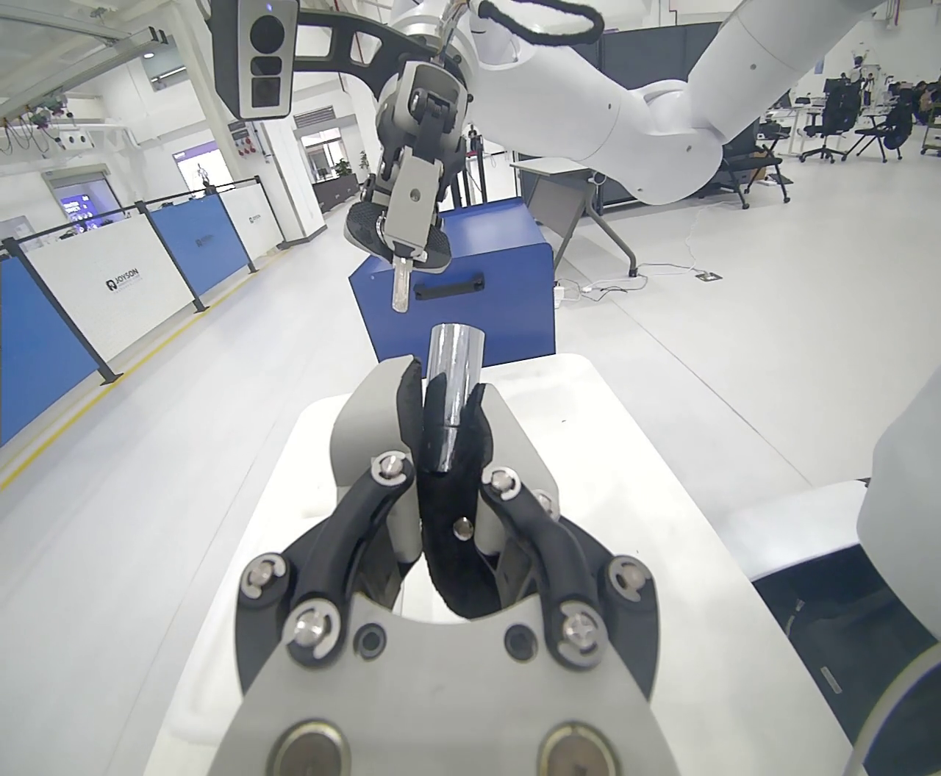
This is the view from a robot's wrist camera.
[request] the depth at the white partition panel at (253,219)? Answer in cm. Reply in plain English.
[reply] From where the picture was taken, the white partition panel at (253,219) is about 501.8 centimetres away.
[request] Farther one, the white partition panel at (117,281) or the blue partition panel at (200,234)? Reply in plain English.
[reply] When the white partition panel at (117,281) and the blue partition panel at (200,234) are compared by camera distance, the farther is the blue partition panel.
